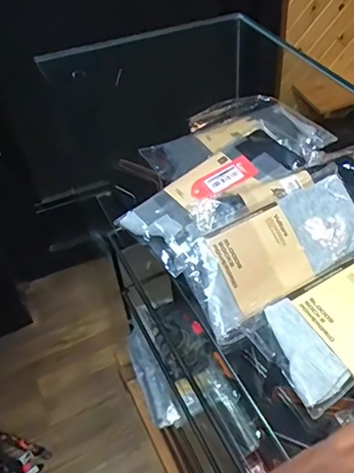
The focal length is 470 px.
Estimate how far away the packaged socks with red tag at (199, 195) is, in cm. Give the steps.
Edges: (148, 247), (273, 139)
Actual size ≈ 16.9 cm
Size in the image = √((273 - 148)² + (247 - 139)²) = 165 px
Distance from the camera = focal length · actual size / size in the image = 470 · 16.9 / 165 = 48.1 cm
